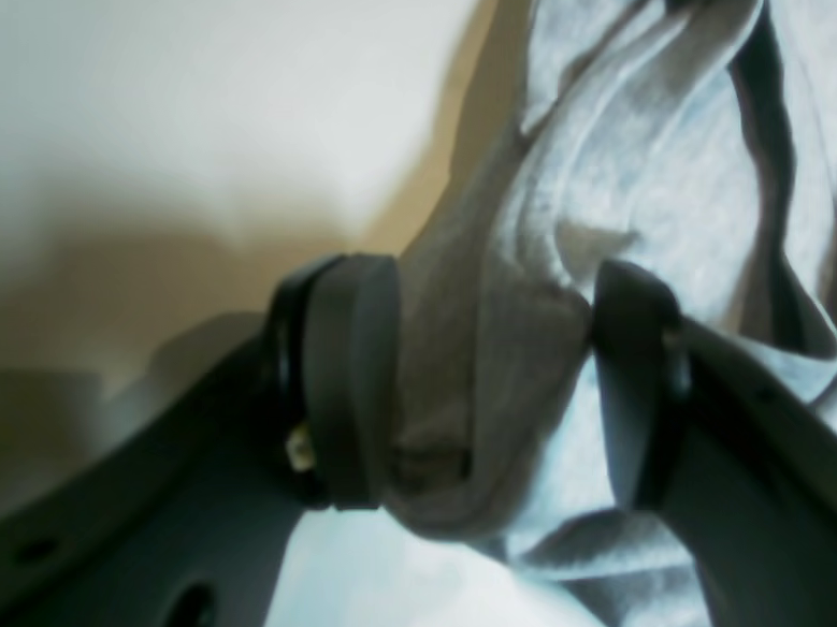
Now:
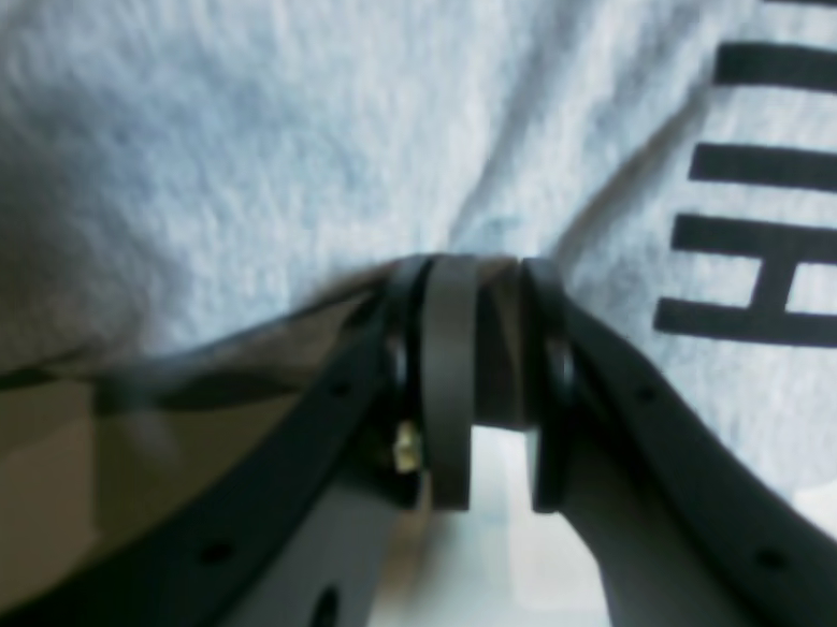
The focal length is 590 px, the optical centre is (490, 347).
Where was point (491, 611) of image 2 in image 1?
out of view
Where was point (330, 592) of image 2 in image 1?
on the gripper
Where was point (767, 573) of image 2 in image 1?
on the gripper
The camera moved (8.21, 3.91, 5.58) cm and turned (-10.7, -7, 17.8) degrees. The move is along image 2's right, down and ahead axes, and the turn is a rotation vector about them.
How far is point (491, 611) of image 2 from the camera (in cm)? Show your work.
Same point in image 1: out of view, so can't triangulate
Estimated depth ≈ 13.6 cm
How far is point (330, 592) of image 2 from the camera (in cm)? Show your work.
Same point in image 1: it moves with the camera, so can't triangulate
Estimated depth ≈ 7.2 cm
